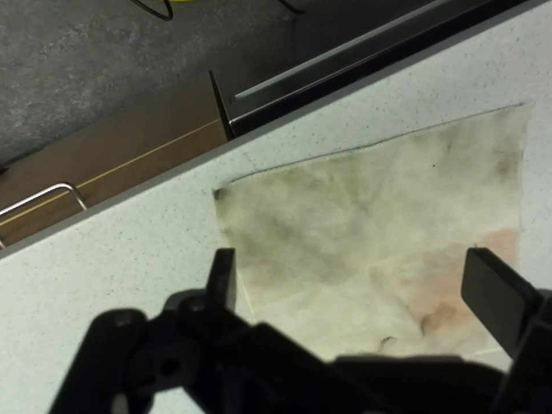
<question>What's the depth to the spot at column 30, row 382?
1: 7.9 inches
2: 16.6 inches</question>
<answer>2</answer>
<question>From where this photo was taken, how far away is the towel at pixel column 368, row 213?
1: 15.8 inches
2: 24.9 inches
3: 62.3 inches
4: 39.4 inches</question>
<answer>1</answer>
<question>Distance of the spot at column 509, row 172 relative to the towel at pixel column 368, row 213?
1: 5.5 inches
2: 11.2 inches</question>
<answer>1</answer>
<question>Let me know the depth of the spot at column 463, row 292.
1: 6.4 inches
2: 3.0 inches
3: 1.4 inches
4: 13.8 inches</question>
<answer>1</answer>
<question>Give me the range from the camera to the spot at column 468, row 114.
1: 9.1 inches
2: 14.9 inches
3: 24.4 inches</question>
<answer>2</answer>
<question>If I'm looking through this camera, how far away is the spot at column 352, row 20?
1: 71.6 inches
2: 50.4 inches
3: 25.0 inches
4: 35.5 inches</question>
<answer>3</answer>
<question>Compute the norm of the vector from the spot at column 468, row 114 to the spot at column 195, row 242.
1: 7.5 inches
2: 10.6 inches</question>
<answer>2</answer>
<question>How far is the spot at column 463, row 292 located from the spot at column 433, row 161?
1: 9.8 inches
2: 4.6 inches
3: 6.7 inches</question>
<answer>1</answer>
